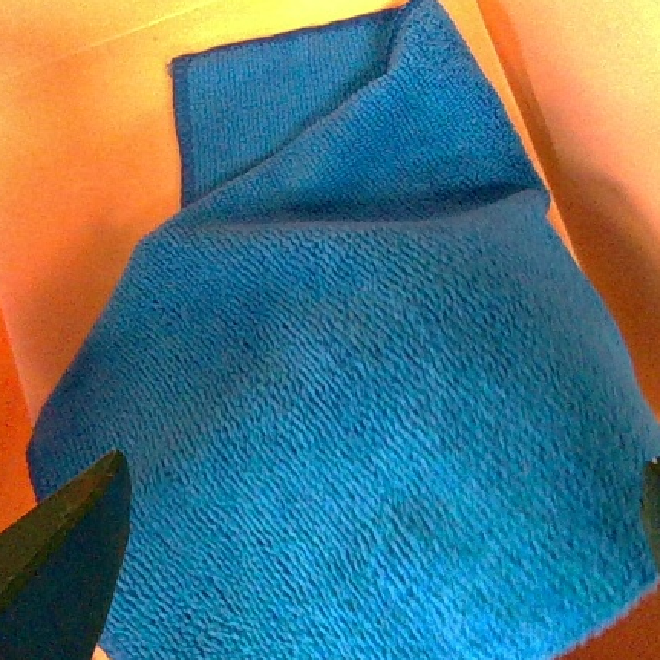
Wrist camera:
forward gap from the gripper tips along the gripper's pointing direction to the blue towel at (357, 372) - 5 centimeters.
